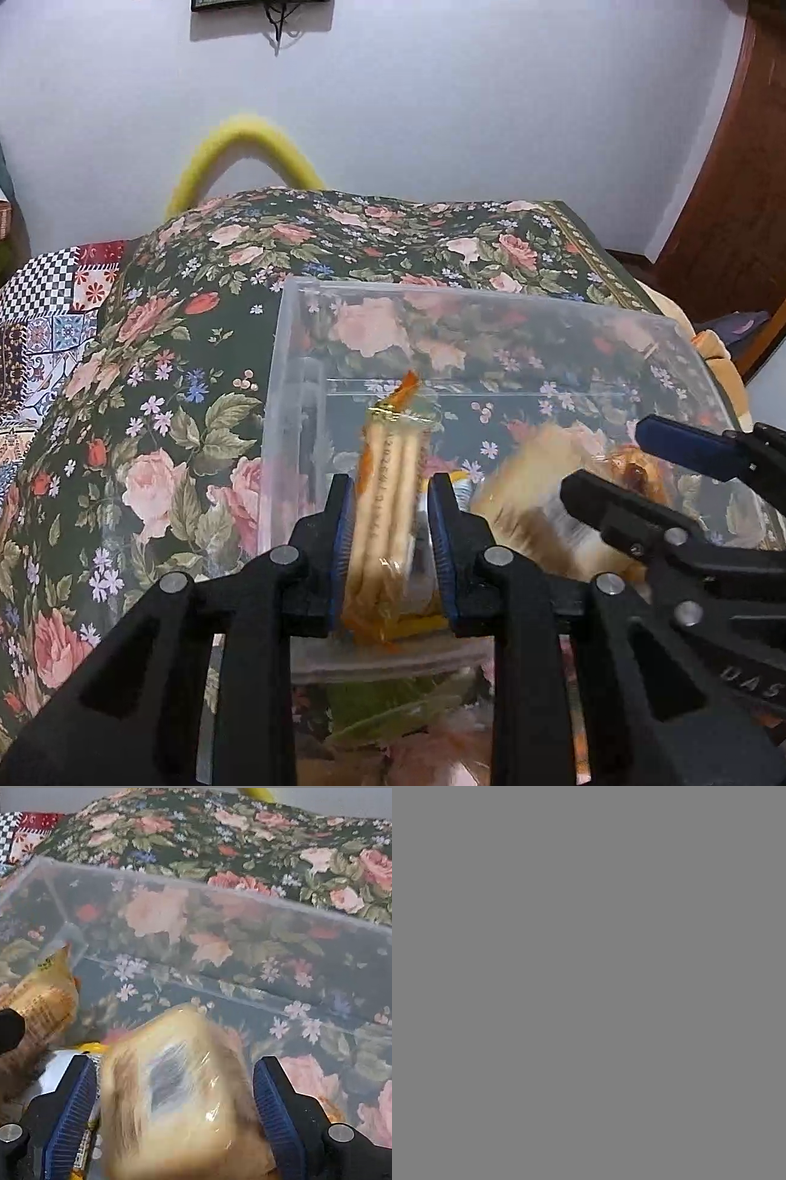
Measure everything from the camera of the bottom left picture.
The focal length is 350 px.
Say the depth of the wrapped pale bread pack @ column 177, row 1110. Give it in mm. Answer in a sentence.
Relative to the camera, the wrapped pale bread pack @ column 177, row 1110 sits at a depth of 98 mm.
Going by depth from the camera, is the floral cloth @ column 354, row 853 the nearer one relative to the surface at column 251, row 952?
no
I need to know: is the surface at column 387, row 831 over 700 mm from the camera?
no
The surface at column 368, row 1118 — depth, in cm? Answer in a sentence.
Seen from the camera, the surface at column 368, row 1118 lies at a depth of 16.4 cm.
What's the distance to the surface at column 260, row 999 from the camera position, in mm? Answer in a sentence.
In this image, the depth of the surface at column 260, row 999 is roughly 213 mm.
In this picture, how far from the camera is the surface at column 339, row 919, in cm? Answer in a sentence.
Measured from the camera, the surface at column 339, row 919 is 14.8 cm away.
